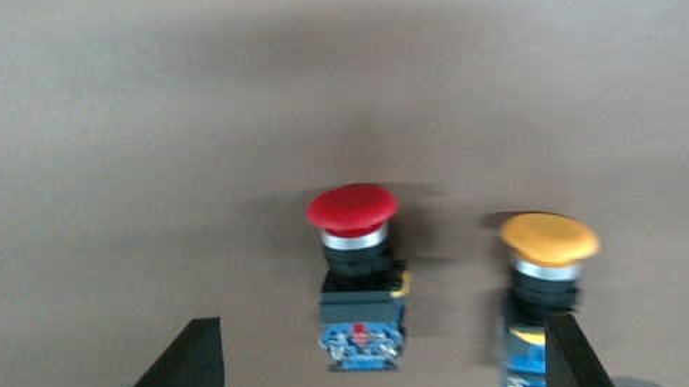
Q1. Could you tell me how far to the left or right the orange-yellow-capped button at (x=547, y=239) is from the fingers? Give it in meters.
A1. 0.064 m right

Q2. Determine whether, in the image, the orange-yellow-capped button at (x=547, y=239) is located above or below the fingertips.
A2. above

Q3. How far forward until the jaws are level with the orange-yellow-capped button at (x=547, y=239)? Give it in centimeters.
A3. 6.4 cm

